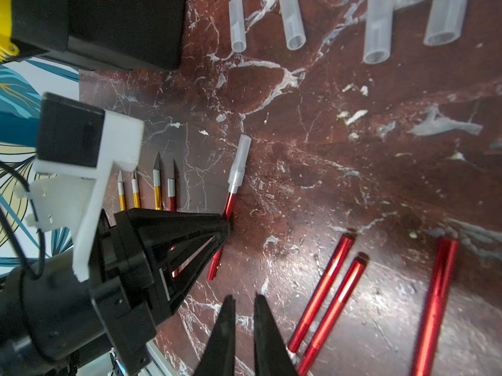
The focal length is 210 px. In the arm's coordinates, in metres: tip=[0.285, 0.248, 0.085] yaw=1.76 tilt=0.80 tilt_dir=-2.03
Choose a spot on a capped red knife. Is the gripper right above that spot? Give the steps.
Capped red knife: at (230, 198)
Where the gripper would land: (309, 259)
Offset right in the picture ≈ -0.073 m
Offset up in the picture ≈ 0.038 m
Picture right, in the arm's axes = (cos(yaw), sin(yaw)) = (cos(1.76), sin(1.76)) = (-0.188, 0.982)
Picture up, in the arm's axes = (-sin(yaw), cos(yaw)) = (-0.982, -0.188)
Move = offset right × picture right + offset up × picture up = -0.073 × (-0.188, 0.982) + 0.038 × (-0.982, -0.188) = (-0.024, -0.079) m
New position = tip + move = (0.285, 0.248) + (-0.024, -0.079) = (0.261, 0.169) m
Distance to move = √((-0.024)² + (-0.079)²) = 0.083 m
Lined up (within 0.02 m)? 0.083 ≥ 0.02, so no
